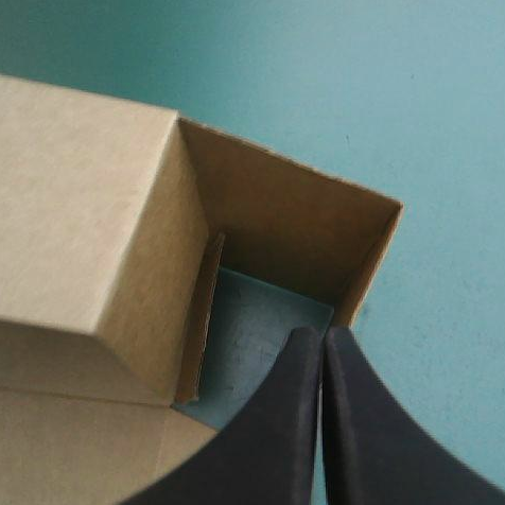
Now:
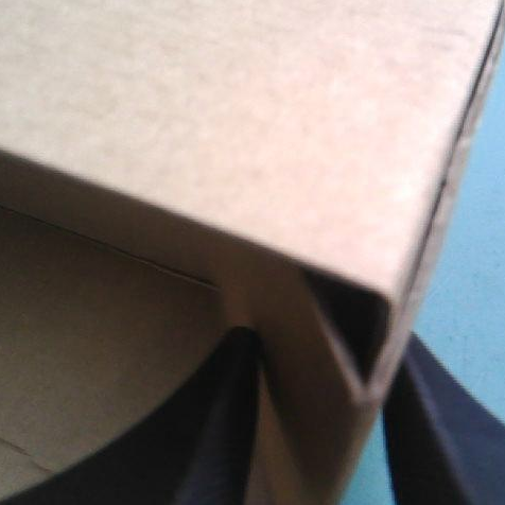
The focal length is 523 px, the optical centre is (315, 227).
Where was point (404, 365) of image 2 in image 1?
on the gripper
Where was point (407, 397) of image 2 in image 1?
on the gripper
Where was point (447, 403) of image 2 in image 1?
on the gripper
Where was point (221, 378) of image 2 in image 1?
on the gripper
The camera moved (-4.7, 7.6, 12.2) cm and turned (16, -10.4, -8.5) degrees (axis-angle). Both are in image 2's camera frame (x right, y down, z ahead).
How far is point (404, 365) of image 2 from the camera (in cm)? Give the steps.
In image 1: it moves with the camera, so can't triangulate
Estimated depth ≈ 10.4 cm
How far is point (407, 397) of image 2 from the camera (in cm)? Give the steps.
In image 1: it moves with the camera, so can't triangulate
Estimated depth ≈ 10.1 cm
